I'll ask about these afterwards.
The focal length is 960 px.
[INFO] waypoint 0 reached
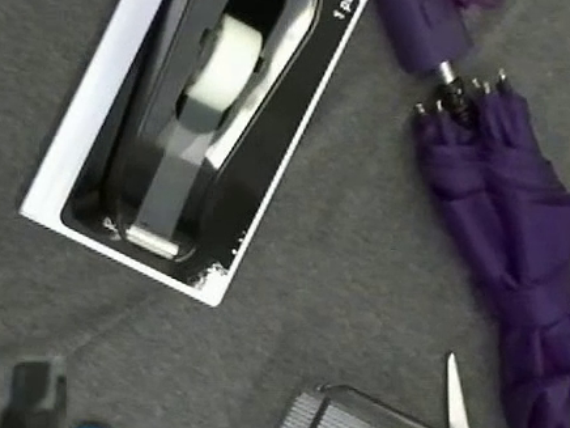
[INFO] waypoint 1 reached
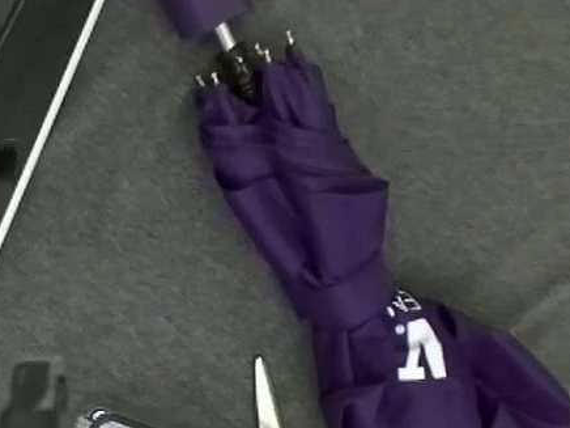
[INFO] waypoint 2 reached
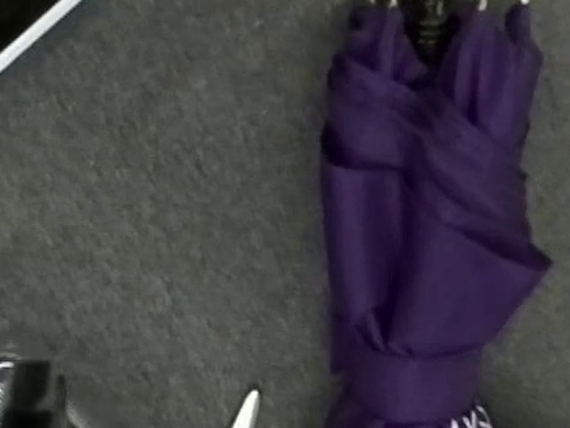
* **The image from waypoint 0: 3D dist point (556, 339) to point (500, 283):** 48 millimetres
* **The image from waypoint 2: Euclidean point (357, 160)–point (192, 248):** 74 millimetres
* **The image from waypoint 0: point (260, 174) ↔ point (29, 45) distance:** 144 millimetres
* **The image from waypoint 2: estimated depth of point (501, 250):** 325 millimetres
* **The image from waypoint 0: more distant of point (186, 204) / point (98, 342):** point (98, 342)
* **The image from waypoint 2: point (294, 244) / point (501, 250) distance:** 77 millimetres
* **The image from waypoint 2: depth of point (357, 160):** 320 millimetres
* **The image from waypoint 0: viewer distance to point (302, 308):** 577 millimetres
